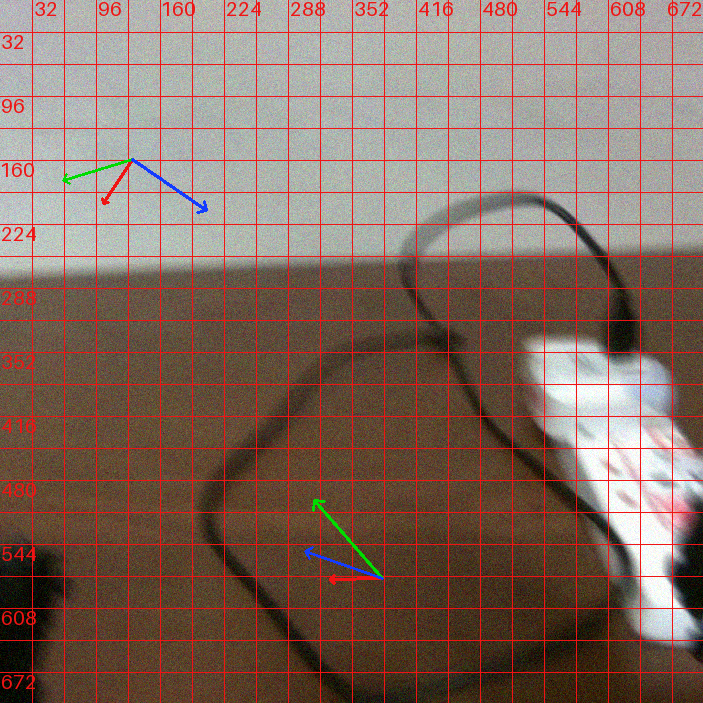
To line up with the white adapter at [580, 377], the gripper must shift right.
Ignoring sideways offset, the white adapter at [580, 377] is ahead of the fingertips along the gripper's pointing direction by 8.7 inches.
